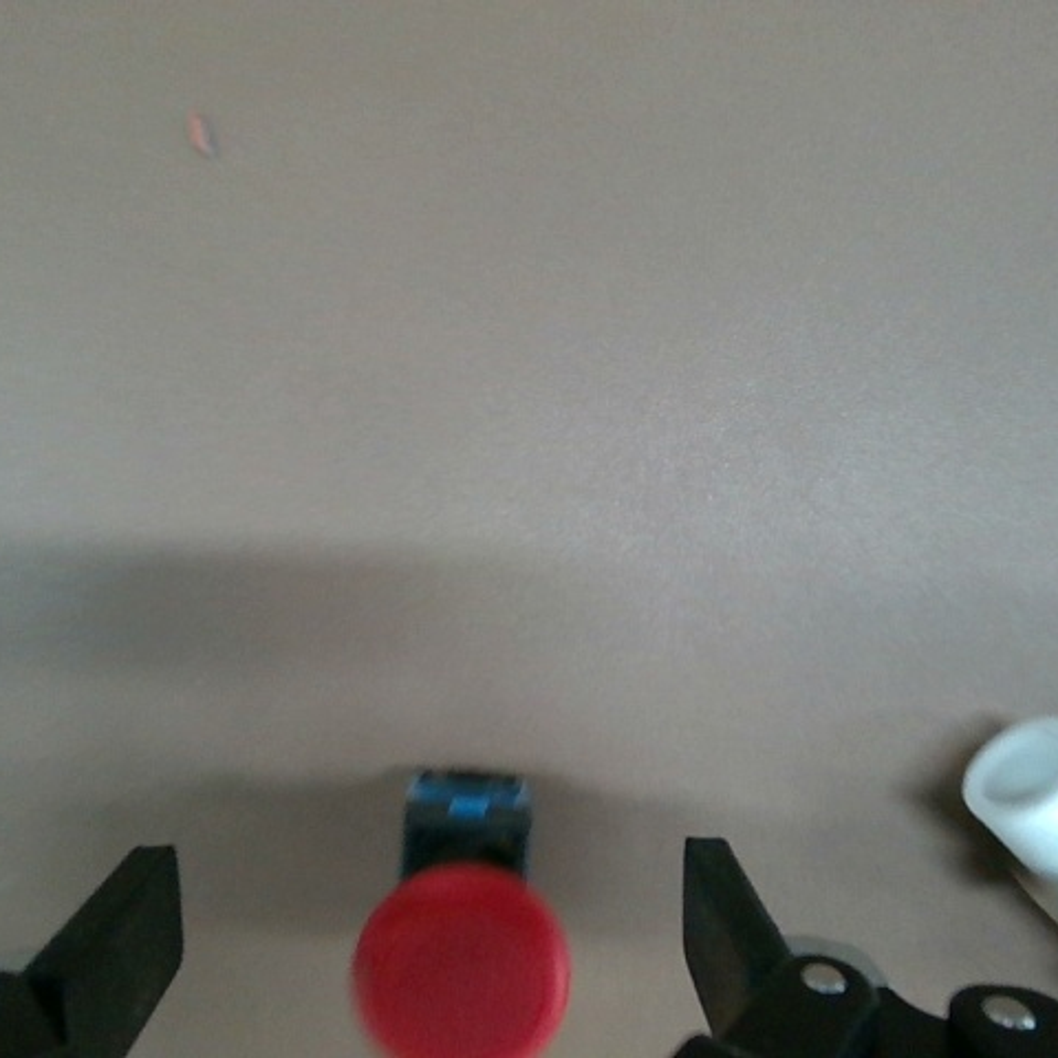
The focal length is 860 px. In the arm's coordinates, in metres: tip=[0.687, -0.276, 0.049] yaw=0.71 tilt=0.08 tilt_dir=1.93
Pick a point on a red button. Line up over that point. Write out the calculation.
Red button: pixel (461, 970)
Where the gripper would land: (435, 861)
Offset right in the picture ≈ 0.005 m
Offset up in the picture ≈ -0.014 m
Picture right, in the arm's axes = (cos(yaw), sin(yaw)) = (cos(0.71), sin(0.71)) = (0.758, 0.652)
Picture up, in the arm's axes = (-sin(yaw), cos(yaw)) = (-0.652, 0.758)
Move = offset right × picture right + offset up × picture up = 0.005 × (0.758, 0.652) + (-0.014) × (-0.652, 0.758) = (0.013, -0.007) m
Goal = tip + move = (0.687, -0.276) + (0.013, -0.007) = (0.700, -0.283) m
Distance to move = √(0.013² + (-0.007)²) = 0.015 m
Lined up to begin with (within 0.02 m)? 0.015 < 0.02, so yes
